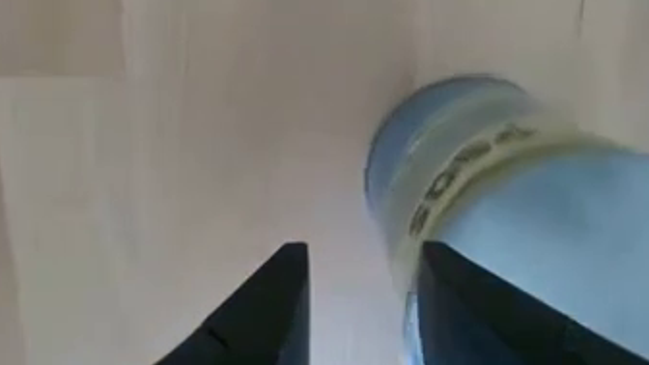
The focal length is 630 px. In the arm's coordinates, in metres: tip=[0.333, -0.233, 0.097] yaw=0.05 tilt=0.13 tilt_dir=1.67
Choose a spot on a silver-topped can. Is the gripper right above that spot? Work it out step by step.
Silver-topped can: at (580, 263)
Going straight down, the gripper lands at: (329, 158)
Error right in the image: about 0.047 m
Error up in the image: about -0.003 m
Image right, in the arm's axes = (cos(yaw), sin(yaw)) = (cos(0.05), sin(0.05)) = (0.999, 0.050)
Image up, in the arm's axes = (-sin(yaw), cos(yaw)) = (-0.050, 0.999)
Move = error right * image right + error up * image up = 0.047 * (0.999, 0.050) + (-0.003) * (-0.050, 0.999) = (0.047, -0.001) m
Goal = tip + move = (0.333, -0.233) + (0.047, -0.001) = (0.380, -0.234) m
Length of the move = sqrt(0.047^2 + (-0.001)^2) = 0.047 m
Lined up (within 0.02 m)? 0.047 >= 0.02, so no
